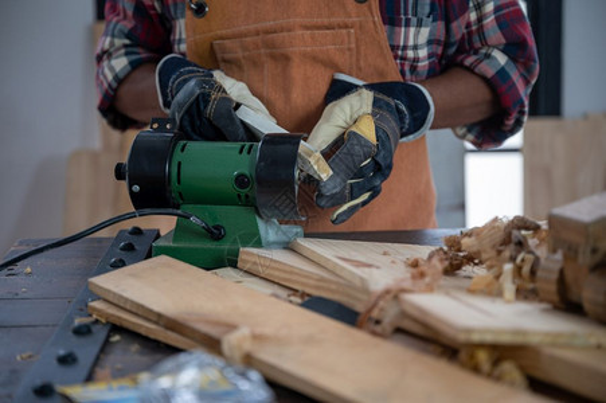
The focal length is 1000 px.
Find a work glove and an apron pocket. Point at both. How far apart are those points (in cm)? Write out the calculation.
Work glove: at (364, 137), depth: about 124.2 cm
Apron pocket: at (289, 70), depth: about 142.3 cm
Offset in the image plane: about 14.4 cm
Depth offset = 142.3 - 124.2 = 18.1 cm
Distance = sqrt(offset in the image plane^2 + depth offset^2) = sqrt(14.4^2 + 18.1^2) = 23.1 cm
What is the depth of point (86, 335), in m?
0.987
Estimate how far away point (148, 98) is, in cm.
159.1
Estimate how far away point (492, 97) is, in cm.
156.2
